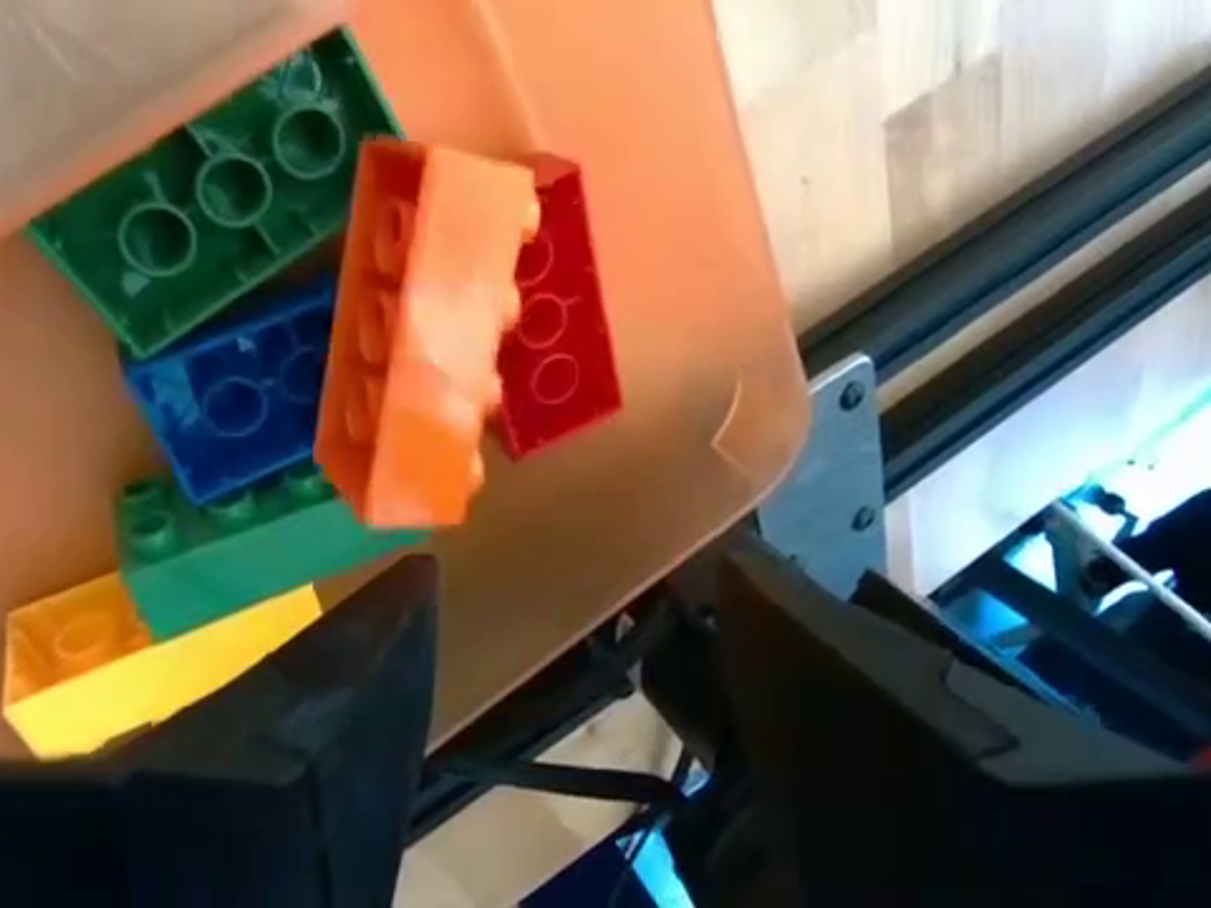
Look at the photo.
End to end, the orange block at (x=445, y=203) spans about 0.06 metres.
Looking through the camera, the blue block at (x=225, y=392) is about 0.16 metres away.
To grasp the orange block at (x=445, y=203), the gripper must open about 0.03 metres.
